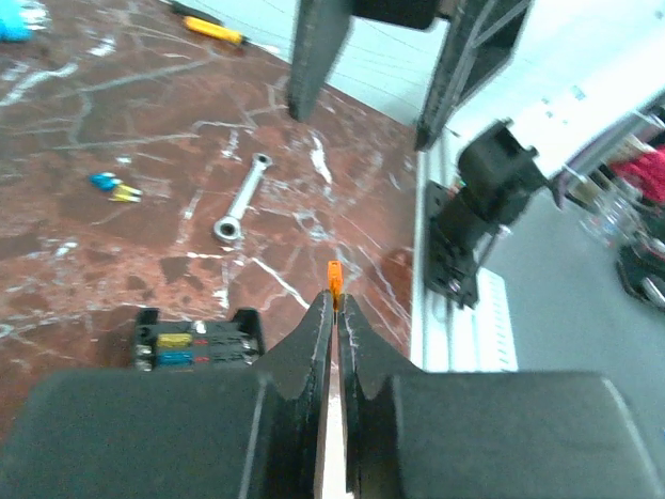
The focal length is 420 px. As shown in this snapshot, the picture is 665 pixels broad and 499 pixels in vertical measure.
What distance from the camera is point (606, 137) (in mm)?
670

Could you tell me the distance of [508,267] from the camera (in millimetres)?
537

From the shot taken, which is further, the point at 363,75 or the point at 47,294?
the point at 363,75

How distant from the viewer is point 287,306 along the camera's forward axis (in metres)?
0.361

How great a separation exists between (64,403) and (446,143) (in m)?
0.723

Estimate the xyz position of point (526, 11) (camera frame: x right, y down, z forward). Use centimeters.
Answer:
(8.0, -9.8, 17.0)

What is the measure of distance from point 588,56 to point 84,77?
0.695 meters

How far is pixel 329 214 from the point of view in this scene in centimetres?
46.0

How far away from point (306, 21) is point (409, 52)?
1.828ft

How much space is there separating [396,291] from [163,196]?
242 mm

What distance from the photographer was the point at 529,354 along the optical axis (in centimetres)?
44.8

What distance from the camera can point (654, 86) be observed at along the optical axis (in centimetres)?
35.6

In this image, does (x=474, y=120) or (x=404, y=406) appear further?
(x=474, y=120)

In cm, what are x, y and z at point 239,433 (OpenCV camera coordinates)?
(-0.7, 1.4, 3.1)

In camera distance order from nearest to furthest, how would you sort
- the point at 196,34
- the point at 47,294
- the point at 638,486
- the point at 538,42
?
the point at 638,486
the point at 47,294
the point at 196,34
the point at 538,42

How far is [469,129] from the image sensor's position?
741mm

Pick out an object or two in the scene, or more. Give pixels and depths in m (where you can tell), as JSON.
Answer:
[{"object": "fuse box", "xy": [196, 339], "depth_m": 0.280}, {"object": "orange fuse", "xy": [334, 278]}]

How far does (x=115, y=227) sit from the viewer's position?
1.107ft
